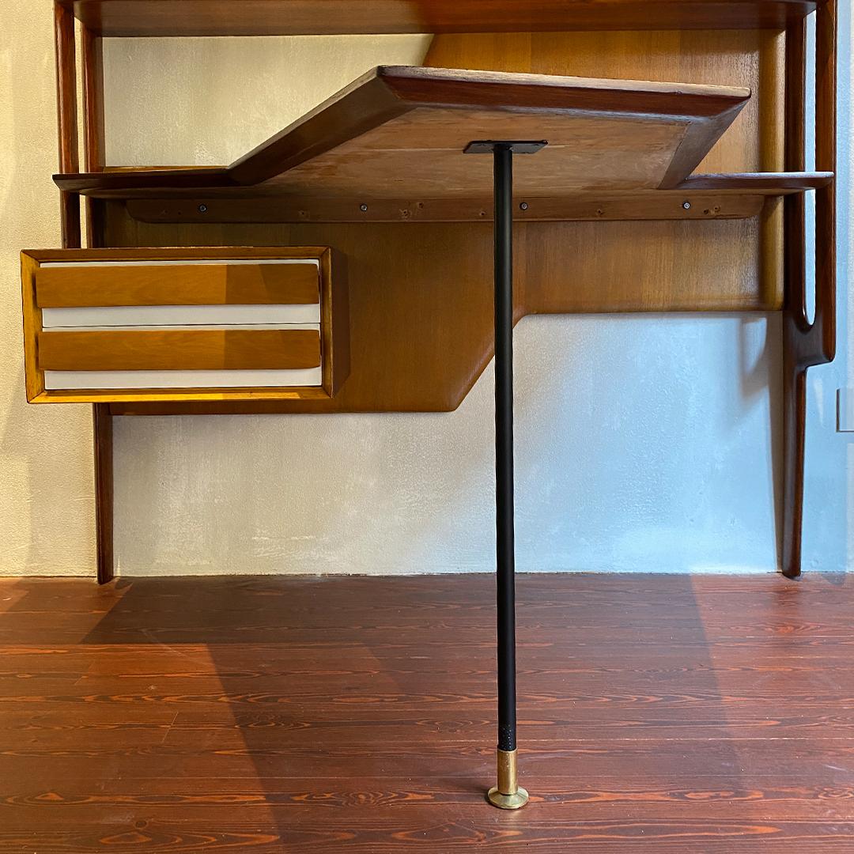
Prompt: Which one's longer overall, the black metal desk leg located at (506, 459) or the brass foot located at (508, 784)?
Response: the black metal desk leg

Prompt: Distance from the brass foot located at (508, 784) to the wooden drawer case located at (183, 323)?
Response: 0.86 meters

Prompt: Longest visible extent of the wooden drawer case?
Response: 0.49 meters

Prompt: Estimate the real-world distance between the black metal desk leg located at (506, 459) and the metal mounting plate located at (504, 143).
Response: 0.39 meters

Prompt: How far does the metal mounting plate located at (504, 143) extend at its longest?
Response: 0.11 meters

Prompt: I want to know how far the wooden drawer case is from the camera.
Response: 2.07 meters

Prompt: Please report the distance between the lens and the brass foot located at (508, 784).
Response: 1.65 meters

